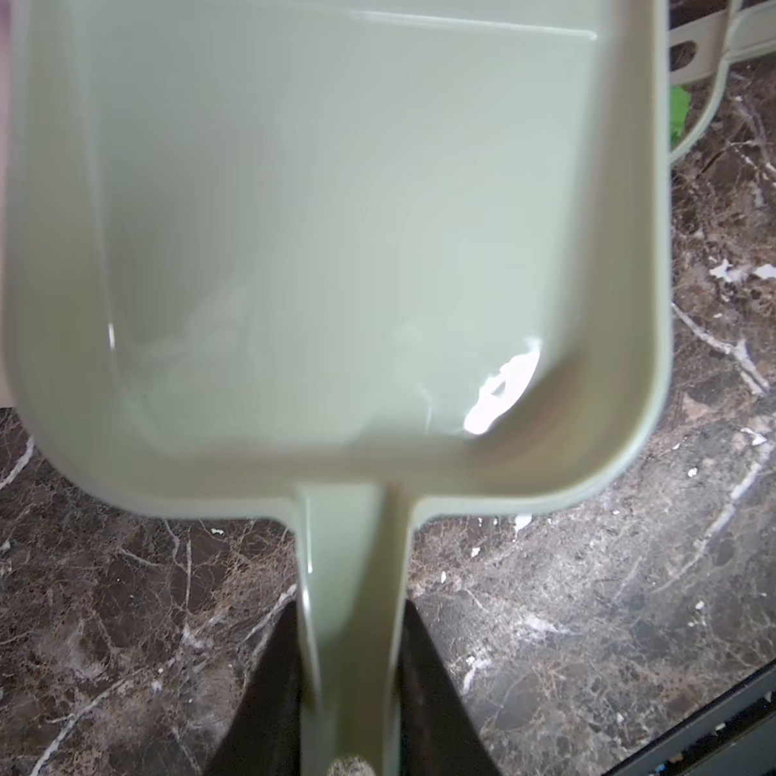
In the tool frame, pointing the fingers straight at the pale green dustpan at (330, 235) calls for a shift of 0.1 inches left and 2.8 inches up.
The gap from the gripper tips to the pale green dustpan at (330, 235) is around 3.1 inches.
